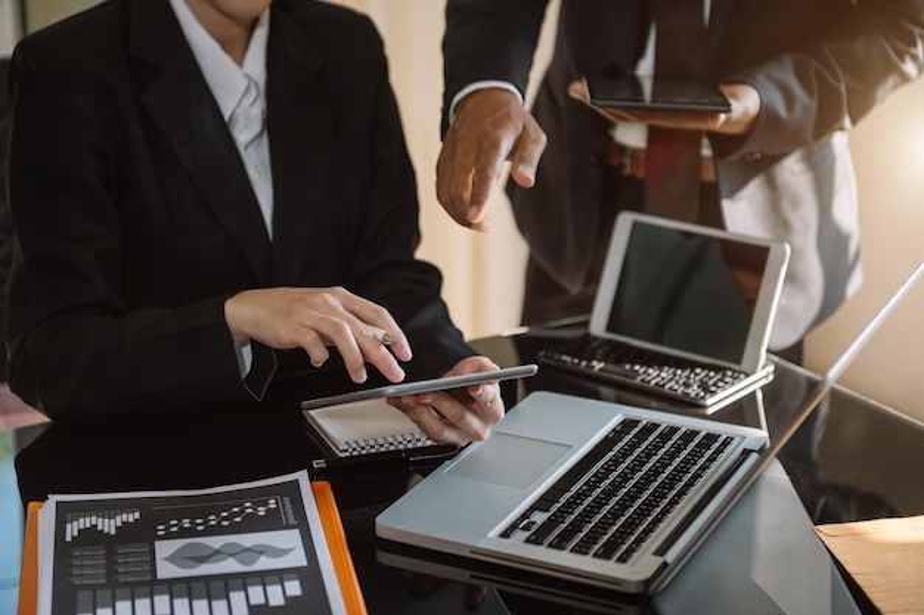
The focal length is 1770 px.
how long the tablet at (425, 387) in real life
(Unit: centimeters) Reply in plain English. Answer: Around 22 cm, longest side.
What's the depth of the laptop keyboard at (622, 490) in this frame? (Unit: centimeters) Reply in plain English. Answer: Roughly 160 cm.
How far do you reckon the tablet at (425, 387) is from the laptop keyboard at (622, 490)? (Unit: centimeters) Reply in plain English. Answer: Approximately 20 cm.
